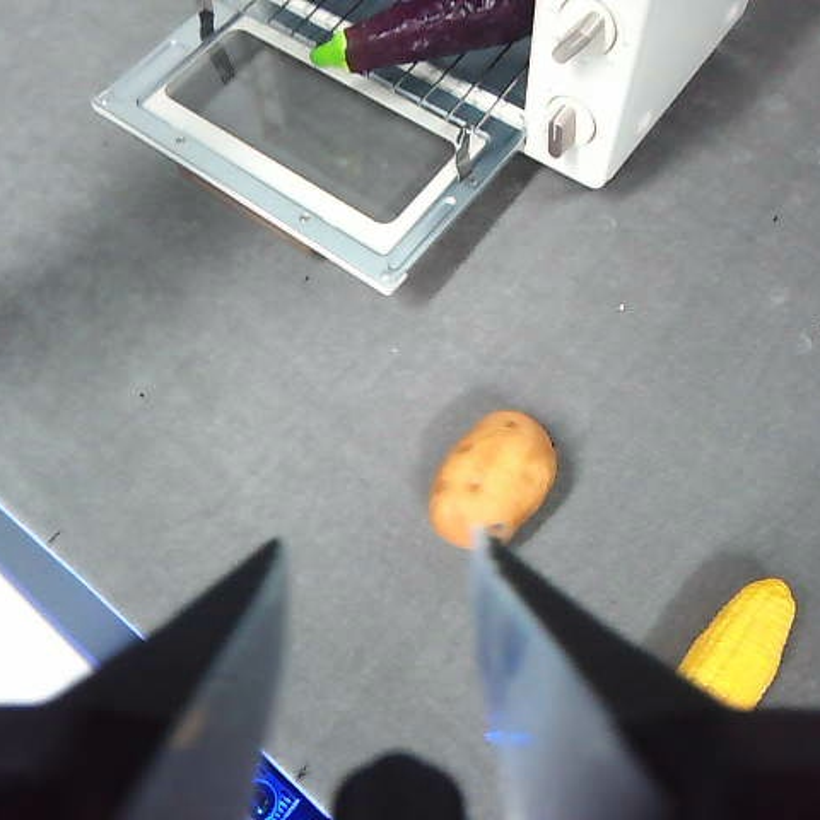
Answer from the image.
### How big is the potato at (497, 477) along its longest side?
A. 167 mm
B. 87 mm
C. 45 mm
B. 87 mm

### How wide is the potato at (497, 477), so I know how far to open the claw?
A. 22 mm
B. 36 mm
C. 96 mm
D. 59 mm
D. 59 mm

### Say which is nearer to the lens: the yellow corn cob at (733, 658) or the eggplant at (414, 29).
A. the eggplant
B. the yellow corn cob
B. the yellow corn cob

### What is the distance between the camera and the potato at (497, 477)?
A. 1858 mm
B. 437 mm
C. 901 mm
B. 437 mm

